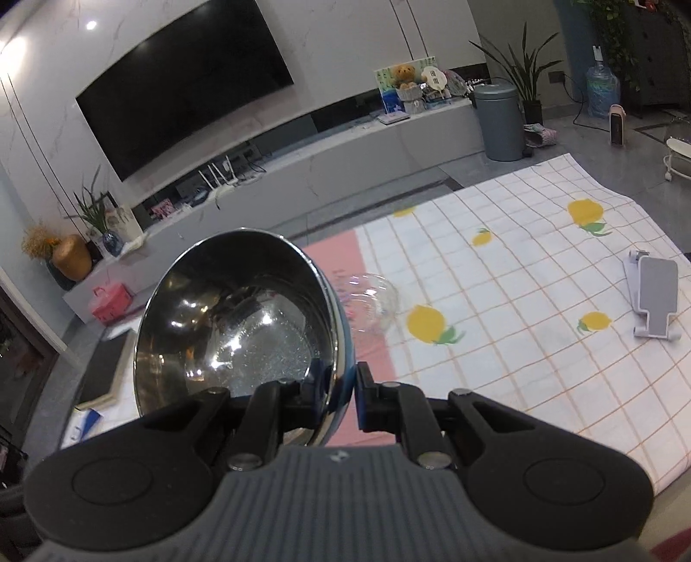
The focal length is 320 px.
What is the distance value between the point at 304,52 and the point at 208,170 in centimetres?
86.3

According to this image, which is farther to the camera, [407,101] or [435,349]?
[407,101]

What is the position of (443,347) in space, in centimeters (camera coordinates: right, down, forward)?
(11.7, 6.5, 35.5)

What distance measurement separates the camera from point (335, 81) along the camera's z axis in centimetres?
149.9

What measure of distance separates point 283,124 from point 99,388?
5.305ft

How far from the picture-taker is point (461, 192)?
584mm

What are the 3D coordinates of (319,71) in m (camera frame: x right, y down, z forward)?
(-0.116, -1.180, 1.452)

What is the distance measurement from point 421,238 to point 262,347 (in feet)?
1.335

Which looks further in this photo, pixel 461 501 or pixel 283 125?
pixel 283 125

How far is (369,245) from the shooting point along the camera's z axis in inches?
22.09

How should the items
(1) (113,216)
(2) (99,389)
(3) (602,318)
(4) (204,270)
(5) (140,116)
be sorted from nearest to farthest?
(4) (204,270) → (3) (602,318) → (2) (99,389) → (5) (140,116) → (1) (113,216)

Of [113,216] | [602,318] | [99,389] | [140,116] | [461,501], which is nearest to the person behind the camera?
[461,501]

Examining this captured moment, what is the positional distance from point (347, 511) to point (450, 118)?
1.783 meters

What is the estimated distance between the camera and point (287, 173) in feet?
5.144

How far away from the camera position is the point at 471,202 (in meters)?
0.550

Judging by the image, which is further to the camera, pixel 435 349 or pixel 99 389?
pixel 99 389

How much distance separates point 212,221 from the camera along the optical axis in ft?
5.480

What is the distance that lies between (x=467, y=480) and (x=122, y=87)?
205.6 cm

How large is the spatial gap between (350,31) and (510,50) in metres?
0.949

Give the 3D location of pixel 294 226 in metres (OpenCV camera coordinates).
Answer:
(-0.241, -0.335, 1.661)

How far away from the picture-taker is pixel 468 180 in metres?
1.398

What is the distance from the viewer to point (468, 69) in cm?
147.8

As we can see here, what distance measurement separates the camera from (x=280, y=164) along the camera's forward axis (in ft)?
5.274
